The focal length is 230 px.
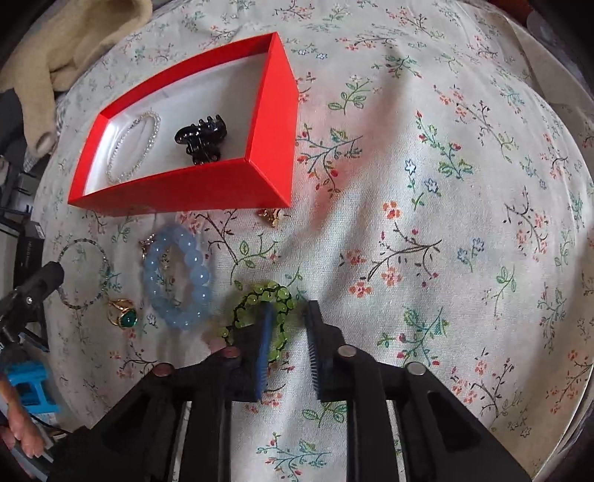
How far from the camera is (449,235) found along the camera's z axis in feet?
0.36

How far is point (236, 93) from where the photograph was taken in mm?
102

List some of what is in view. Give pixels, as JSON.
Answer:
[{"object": "green glass-bead bracelet", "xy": [266, 297]}]

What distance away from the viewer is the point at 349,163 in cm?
12.3

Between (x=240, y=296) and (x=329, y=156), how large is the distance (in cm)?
9.9

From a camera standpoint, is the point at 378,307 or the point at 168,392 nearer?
the point at 168,392

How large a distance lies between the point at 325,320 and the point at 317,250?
0.04 m

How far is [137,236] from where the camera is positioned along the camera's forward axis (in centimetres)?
16.0

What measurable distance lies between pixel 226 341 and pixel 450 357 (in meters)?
0.13

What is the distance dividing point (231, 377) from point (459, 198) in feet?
0.49

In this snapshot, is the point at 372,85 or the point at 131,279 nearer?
the point at 372,85

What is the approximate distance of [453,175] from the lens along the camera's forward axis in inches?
4.35

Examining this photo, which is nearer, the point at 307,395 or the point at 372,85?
the point at 307,395

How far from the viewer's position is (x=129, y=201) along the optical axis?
123mm

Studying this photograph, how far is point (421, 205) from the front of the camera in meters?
0.11

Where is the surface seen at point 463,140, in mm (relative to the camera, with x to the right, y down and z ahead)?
(119, -76, 111)

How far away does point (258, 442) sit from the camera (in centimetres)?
10.3

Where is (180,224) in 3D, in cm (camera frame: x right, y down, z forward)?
(-7.7, -1.9, 14.7)
